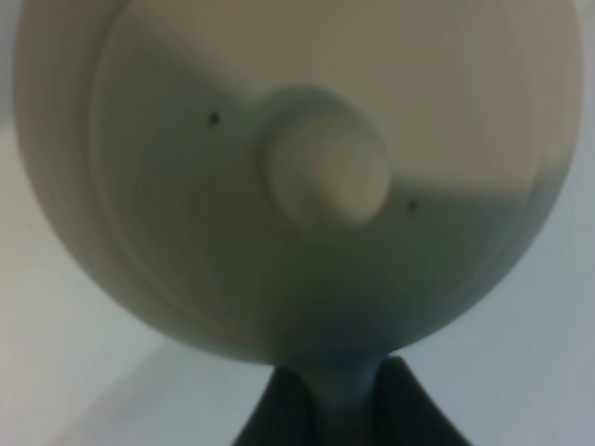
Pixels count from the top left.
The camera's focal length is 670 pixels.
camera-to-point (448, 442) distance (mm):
87
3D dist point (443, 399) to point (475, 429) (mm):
37
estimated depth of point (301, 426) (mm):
93
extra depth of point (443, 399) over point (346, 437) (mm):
368
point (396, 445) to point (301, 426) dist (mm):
13
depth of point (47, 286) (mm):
284
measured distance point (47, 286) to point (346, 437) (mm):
210
